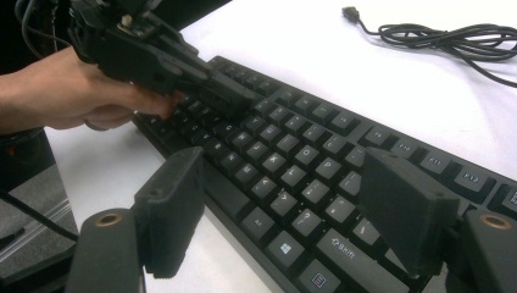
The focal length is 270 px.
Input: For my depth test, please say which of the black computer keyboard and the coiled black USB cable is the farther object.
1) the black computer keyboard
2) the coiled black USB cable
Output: 2)
